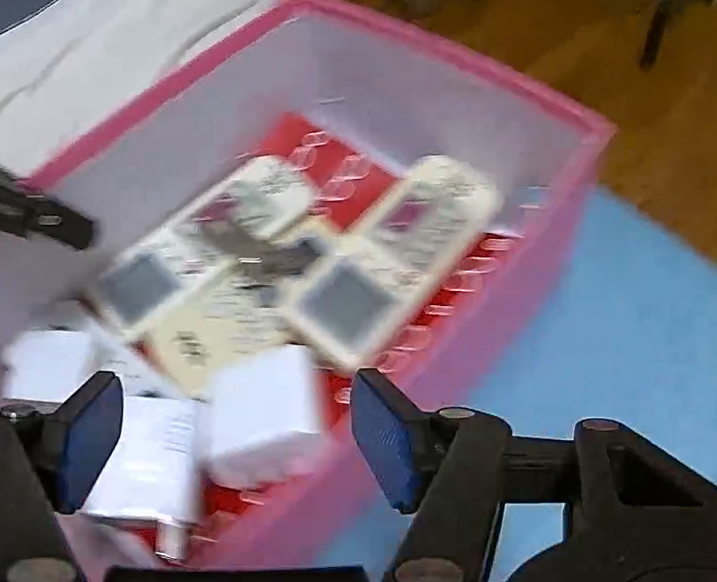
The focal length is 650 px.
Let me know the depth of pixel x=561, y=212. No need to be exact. 12 inches
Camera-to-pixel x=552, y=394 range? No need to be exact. 13 inches
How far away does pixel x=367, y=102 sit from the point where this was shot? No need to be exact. 16 inches
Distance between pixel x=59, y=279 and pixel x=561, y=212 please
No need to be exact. 11 inches
